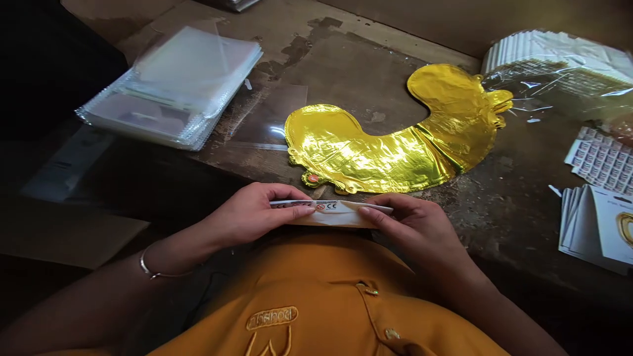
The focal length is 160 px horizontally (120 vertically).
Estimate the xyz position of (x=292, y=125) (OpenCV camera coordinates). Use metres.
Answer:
(-0.030, -0.118, 0.265)

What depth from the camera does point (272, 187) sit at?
0.178 meters

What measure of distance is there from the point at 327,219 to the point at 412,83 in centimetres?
39.5

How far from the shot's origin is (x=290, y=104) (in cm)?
29.0

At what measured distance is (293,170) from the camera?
25.3 centimetres

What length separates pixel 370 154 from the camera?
0.271 metres

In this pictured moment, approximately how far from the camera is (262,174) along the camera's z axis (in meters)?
0.247

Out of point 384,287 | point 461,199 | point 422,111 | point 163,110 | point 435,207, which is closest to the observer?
point 435,207

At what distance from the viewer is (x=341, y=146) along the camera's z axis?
268mm

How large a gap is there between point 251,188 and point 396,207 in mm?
165

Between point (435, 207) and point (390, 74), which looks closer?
point (435, 207)

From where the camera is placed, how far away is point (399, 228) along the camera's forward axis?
16.3 cm

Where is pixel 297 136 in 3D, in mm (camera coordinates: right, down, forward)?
(-21, -94, 262)

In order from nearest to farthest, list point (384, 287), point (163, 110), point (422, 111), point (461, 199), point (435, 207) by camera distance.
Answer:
point (435, 207) < point (384, 287) < point (163, 110) < point (461, 199) < point (422, 111)

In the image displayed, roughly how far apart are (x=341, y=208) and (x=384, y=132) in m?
0.216

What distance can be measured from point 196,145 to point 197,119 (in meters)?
0.048

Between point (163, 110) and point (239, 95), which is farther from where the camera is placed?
point (239, 95)

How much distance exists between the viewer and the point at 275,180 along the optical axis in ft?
0.809

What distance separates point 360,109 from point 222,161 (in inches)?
11.00

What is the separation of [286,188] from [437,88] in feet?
1.335

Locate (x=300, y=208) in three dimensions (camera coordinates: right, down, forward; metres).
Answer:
(-0.010, 0.047, 0.184)

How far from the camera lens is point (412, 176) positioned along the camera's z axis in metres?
0.261

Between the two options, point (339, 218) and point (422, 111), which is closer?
point (339, 218)
